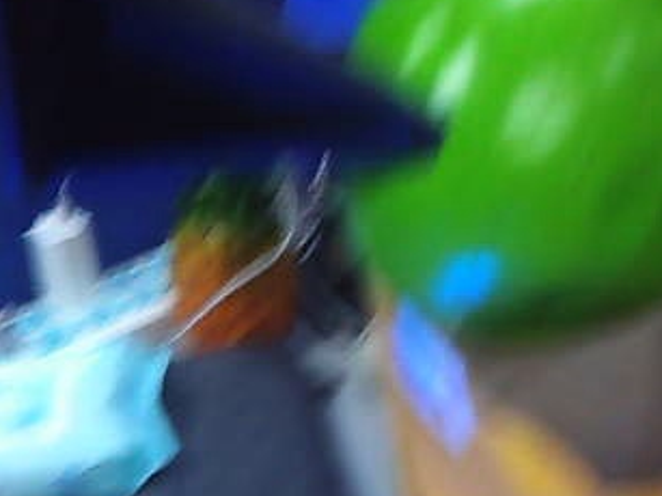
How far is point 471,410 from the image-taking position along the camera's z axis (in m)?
0.23

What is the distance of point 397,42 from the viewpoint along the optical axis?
0.19 meters

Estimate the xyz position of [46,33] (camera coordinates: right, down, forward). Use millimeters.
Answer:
(-51, -39, 175)

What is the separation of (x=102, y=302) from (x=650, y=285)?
0.65 meters

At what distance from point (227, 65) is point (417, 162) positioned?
4.1 centimetres

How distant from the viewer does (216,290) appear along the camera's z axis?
0.71m

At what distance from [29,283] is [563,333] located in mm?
678

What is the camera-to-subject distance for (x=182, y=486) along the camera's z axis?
0.59 metres

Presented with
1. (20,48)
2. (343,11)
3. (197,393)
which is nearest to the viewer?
(20,48)

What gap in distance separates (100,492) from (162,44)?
0.45 metres

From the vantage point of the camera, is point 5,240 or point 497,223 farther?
point 5,240

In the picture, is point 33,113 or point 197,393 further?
point 197,393

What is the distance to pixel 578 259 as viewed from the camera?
0.612 feet

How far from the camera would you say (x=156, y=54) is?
19.6 cm

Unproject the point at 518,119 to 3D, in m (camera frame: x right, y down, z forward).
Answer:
(0.034, -0.023, 0.179)

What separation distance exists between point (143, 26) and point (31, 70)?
0.93 inches

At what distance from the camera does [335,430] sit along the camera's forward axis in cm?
67.0

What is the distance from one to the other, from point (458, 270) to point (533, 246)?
0.052ft

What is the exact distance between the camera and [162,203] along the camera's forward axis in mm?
871

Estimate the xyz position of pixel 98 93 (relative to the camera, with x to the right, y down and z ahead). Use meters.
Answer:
(-0.047, -0.031, 0.195)

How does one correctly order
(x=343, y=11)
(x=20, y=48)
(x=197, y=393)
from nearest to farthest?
(x=20, y=48)
(x=343, y=11)
(x=197, y=393)

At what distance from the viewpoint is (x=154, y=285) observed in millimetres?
814
